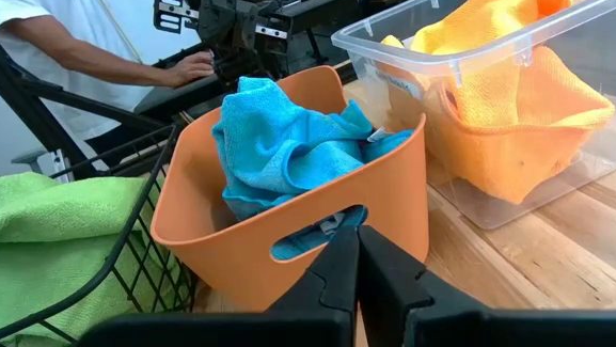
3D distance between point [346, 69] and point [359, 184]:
66.7 centimetres
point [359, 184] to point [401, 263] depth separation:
12.0 centimetres
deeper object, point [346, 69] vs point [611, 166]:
point [346, 69]
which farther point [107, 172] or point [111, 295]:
point [107, 172]
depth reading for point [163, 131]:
69.2 centimetres
